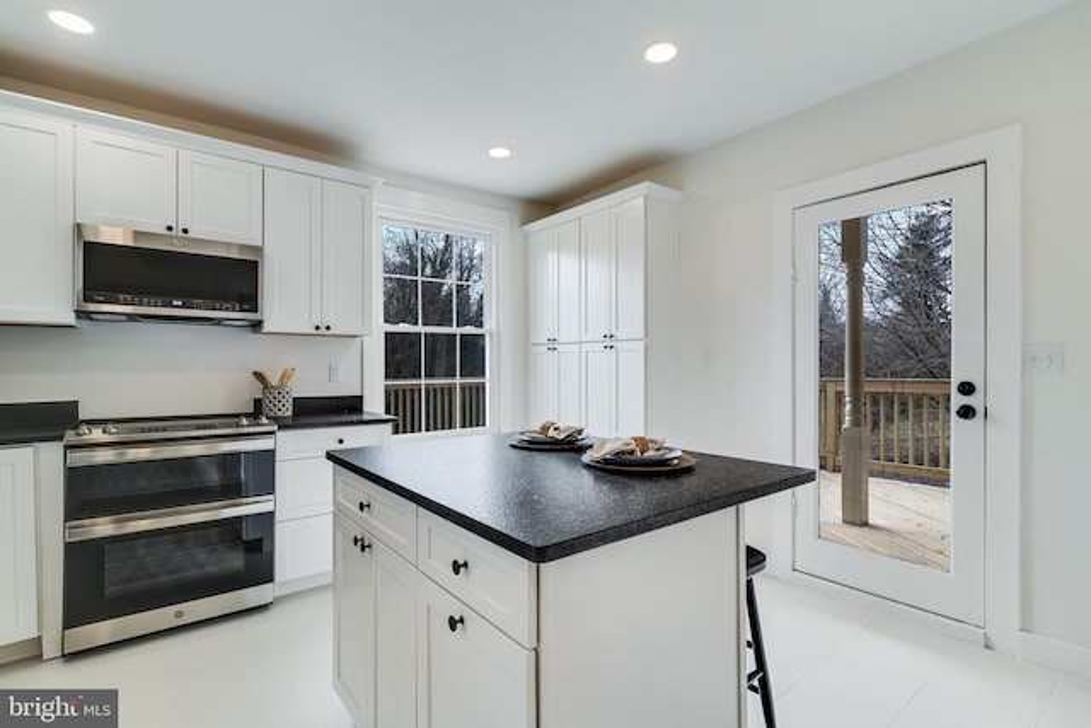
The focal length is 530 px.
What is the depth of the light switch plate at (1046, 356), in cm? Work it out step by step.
Edges: (1023, 358), (1064, 358)
Actual size ≈ 16.6 cm
Size in the image = 1064 - 1023 = 41 px
Depth = focal length × actual size / size in the image = 530 × 16.6 / 41 = 214.6 cm
